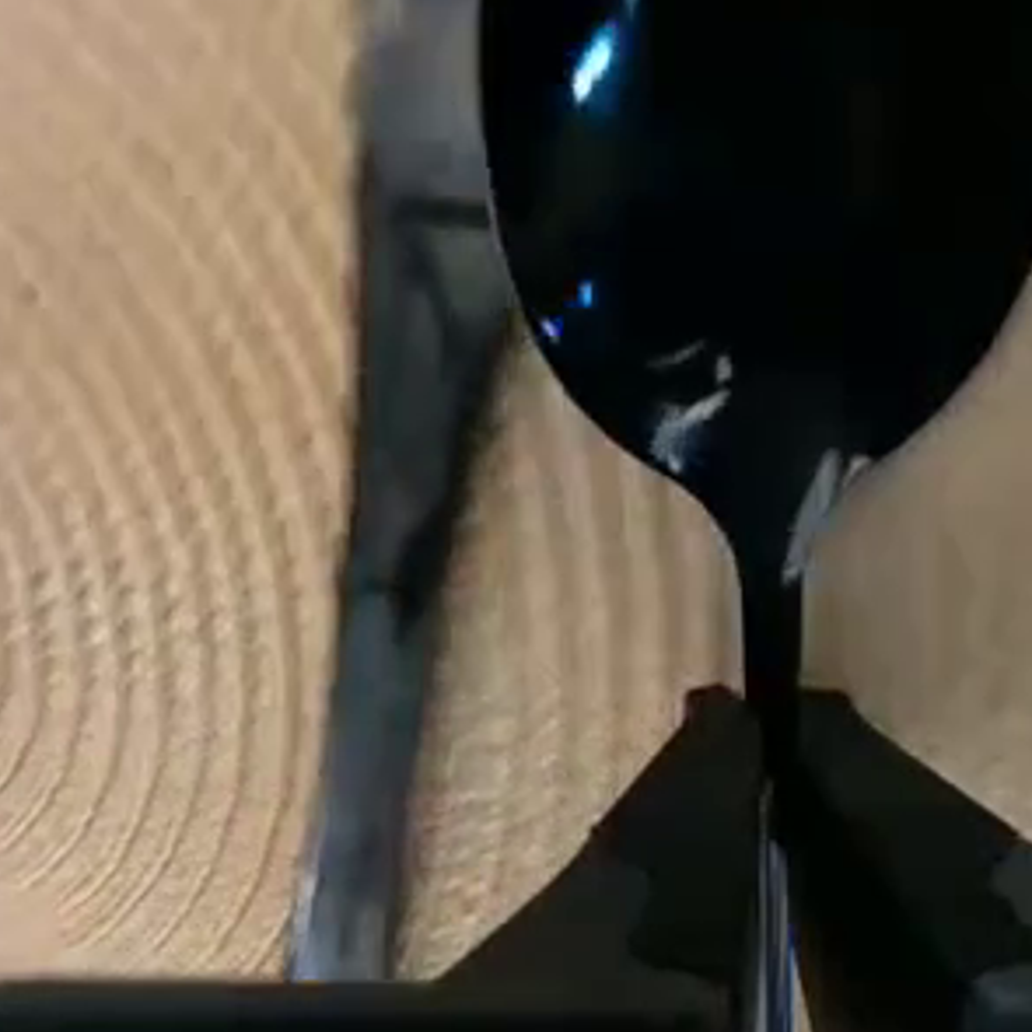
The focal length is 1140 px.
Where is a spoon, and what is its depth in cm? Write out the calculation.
Pixel: (781, 197)
Endpoints: (522, 306), (1012, 306)
Size in the image = 1012 − 522 = 490 px
Physical size ≈ 4.1 cm
Distance = focal length × physical size / size in the image = 1140 × 4.1 / 490 = 9.5 cm
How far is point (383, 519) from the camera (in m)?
0.113
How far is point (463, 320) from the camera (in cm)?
10.5
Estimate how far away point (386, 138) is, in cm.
10.2
